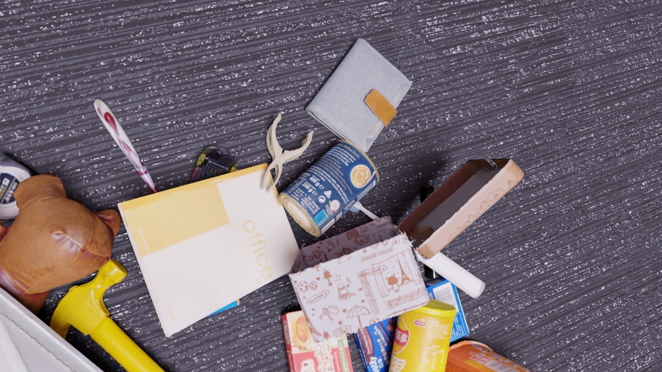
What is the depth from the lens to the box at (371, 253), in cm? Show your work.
Opposite edges: (295, 294), (523, 174)
Physical span across the view ≈ 29.5 cm
Apparent span = sqrt((523 - 295)^2 + (294 - 174)^2) = 258 px
Focal length ≈ 470 px
Distance from the camera = focal length * physical span / apparent span = 470 * 29.5 / 258 = 53.7 cm
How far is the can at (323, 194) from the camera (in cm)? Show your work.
Opposite edges: (296, 222), (370, 158)
Physical span across the view ≈ 12.5 cm
Apparent span = sqrt((370 - 296)^2 + (222 - 158)^2) = 98 px
Distance from the camera = focal length * physical span / apparent span = 470 * 12.5 / 98 = 59.9 cm
